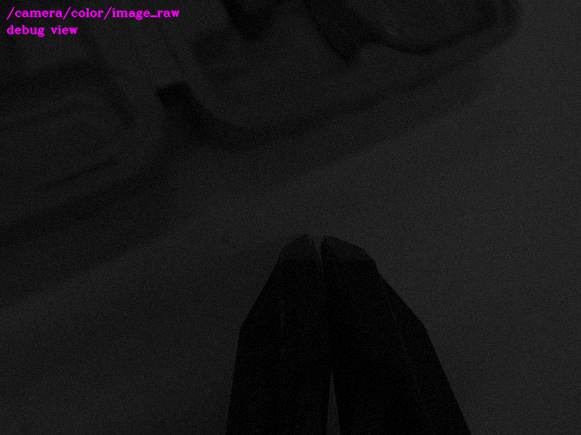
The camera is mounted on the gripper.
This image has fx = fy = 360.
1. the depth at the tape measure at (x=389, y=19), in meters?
0.105 m
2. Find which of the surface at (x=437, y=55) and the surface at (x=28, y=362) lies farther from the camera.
The surface at (x=437, y=55)
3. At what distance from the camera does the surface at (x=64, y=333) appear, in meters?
0.087 m
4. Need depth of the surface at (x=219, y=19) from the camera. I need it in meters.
0.095 m
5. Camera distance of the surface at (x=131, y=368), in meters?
0.089 m
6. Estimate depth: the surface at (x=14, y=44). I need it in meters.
0.083 m
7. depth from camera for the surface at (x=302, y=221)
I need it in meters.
0.108 m
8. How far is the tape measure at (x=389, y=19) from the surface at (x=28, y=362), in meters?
0.134 m
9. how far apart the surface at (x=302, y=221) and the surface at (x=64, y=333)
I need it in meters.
0.069 m
